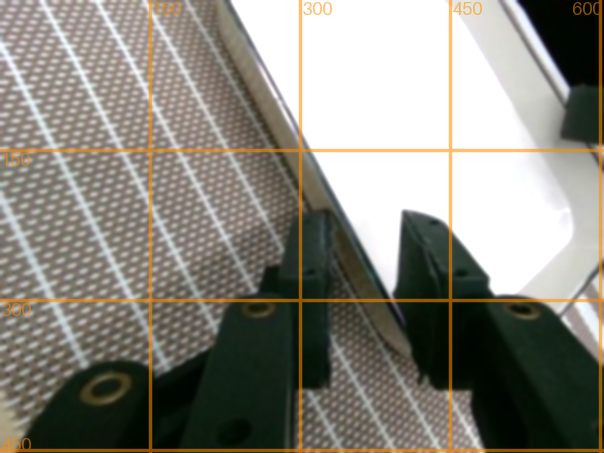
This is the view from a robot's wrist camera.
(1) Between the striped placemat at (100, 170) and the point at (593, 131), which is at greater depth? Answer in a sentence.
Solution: I think the point at (593, 131).
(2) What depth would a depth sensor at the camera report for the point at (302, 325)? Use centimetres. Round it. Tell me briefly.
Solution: Close to 7cm.
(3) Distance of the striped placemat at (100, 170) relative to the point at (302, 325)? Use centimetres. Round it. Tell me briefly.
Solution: roughly 6cm
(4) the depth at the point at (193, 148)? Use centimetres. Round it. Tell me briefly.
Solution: About 11cm from the camera.
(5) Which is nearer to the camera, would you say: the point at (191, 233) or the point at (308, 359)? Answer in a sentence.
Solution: I'd say the point at (308, 359).
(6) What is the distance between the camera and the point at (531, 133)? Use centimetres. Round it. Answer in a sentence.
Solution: It's about 19cm away.
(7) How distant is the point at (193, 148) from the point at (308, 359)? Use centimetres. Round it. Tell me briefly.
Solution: ~7cm
